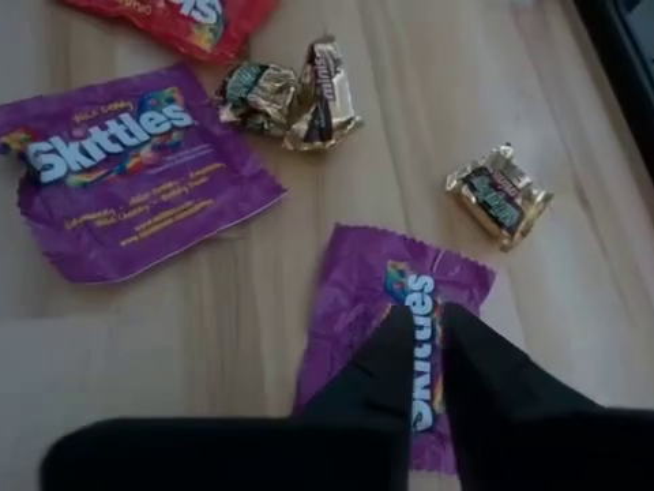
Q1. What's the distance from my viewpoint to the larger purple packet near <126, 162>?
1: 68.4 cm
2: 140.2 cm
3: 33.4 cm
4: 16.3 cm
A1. 4

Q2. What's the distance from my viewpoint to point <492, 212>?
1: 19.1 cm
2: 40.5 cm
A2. 1

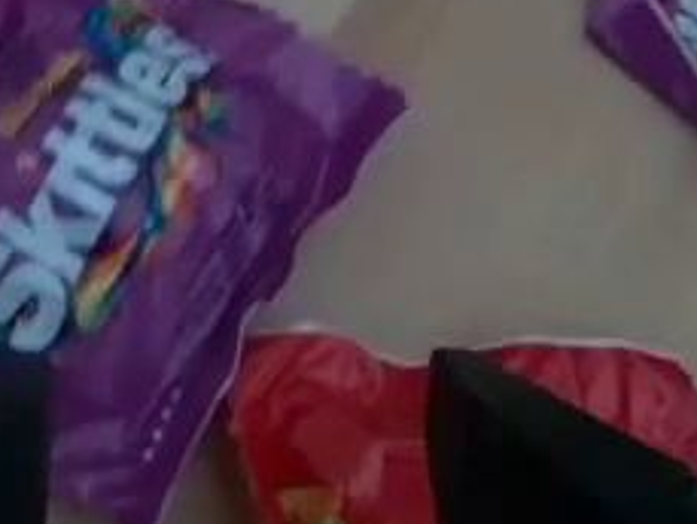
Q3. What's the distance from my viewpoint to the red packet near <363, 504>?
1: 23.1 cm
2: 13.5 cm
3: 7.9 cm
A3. 2

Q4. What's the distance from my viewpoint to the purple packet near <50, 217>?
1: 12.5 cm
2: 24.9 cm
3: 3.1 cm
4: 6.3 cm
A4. 1

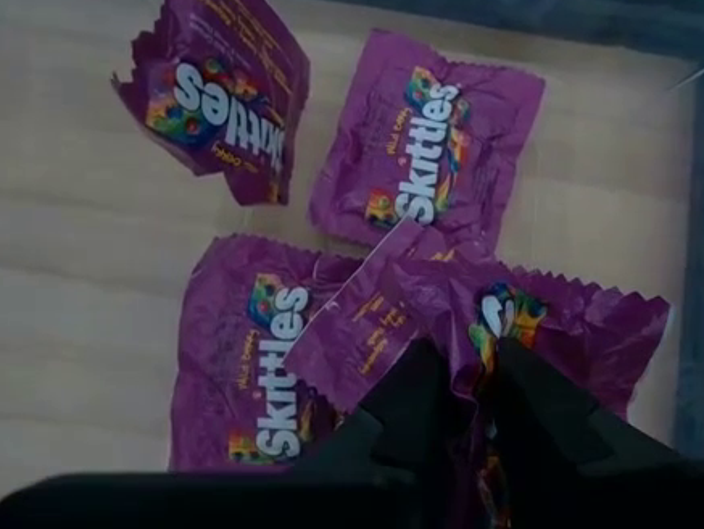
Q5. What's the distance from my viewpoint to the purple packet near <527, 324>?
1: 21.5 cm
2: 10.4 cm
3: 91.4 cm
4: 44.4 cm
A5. 2

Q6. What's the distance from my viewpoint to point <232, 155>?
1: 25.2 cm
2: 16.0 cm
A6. 2

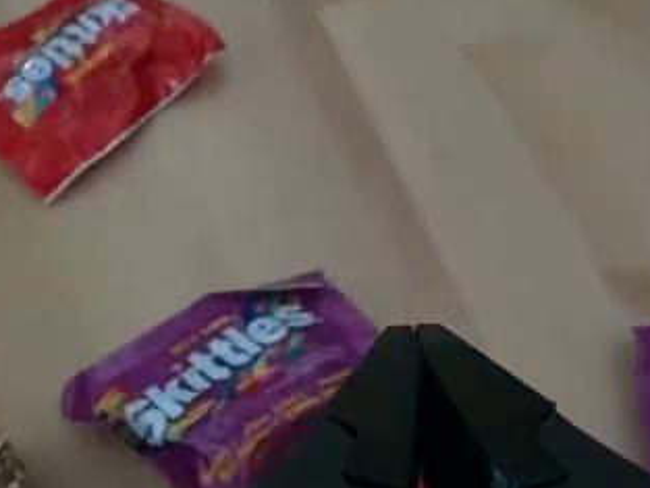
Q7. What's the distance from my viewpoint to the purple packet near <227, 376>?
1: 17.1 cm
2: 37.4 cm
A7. 1

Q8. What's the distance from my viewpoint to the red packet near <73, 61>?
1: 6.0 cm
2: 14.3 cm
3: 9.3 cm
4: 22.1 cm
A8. 4

